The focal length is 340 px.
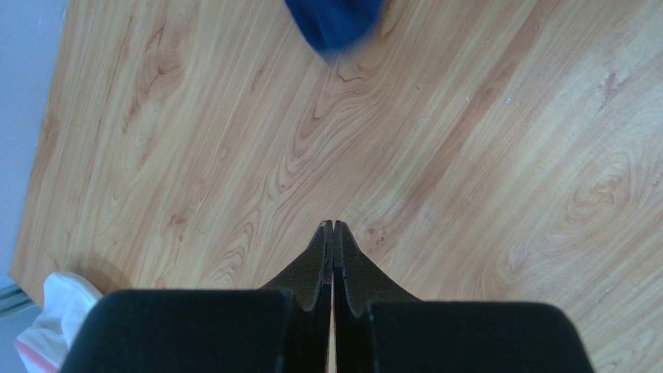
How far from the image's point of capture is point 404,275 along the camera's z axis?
0.949ft

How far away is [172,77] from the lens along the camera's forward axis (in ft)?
1.12

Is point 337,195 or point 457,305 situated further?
point 337,195

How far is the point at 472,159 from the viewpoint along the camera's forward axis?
255mm

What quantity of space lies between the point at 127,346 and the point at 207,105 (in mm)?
336

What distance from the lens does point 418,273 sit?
284mm

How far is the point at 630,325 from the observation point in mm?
235

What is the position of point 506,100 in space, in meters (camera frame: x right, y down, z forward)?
(0.122, -0.064, 0.239)

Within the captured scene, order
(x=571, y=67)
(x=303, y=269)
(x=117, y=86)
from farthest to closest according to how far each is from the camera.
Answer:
(x=117, y=86), (x=571, y=67), (x=303, y=269)

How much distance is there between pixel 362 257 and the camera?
103 mm

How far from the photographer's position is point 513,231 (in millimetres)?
252

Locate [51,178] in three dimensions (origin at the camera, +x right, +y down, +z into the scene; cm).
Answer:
(-37.9, -1.5, 44.2)

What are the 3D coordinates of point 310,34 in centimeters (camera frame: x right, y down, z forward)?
(-2.1, -12.9, 27.8)

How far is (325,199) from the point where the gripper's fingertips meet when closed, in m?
0.15

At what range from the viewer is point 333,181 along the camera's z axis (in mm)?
298

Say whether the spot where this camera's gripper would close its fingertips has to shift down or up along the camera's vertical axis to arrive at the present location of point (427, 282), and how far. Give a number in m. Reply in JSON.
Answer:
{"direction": "down", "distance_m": 0.059}

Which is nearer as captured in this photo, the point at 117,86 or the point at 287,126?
the point at 287,126

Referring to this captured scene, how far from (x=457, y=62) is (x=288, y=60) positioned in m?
0.14

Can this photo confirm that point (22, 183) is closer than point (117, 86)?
No

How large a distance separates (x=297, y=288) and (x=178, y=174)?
0.33m

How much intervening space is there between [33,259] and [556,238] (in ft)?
2.15

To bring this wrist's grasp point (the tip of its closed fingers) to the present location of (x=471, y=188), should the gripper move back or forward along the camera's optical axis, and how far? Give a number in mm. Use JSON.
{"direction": "forward", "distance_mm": 109}

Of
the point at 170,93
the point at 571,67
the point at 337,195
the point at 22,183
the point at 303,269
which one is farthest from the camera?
the point at 22,183

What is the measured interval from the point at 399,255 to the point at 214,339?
10.58 inches

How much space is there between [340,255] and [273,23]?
0.26m

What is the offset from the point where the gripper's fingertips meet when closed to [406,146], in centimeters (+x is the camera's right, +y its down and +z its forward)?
(5.7, -5.3, 12.1)

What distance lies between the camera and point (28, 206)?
47.0cm
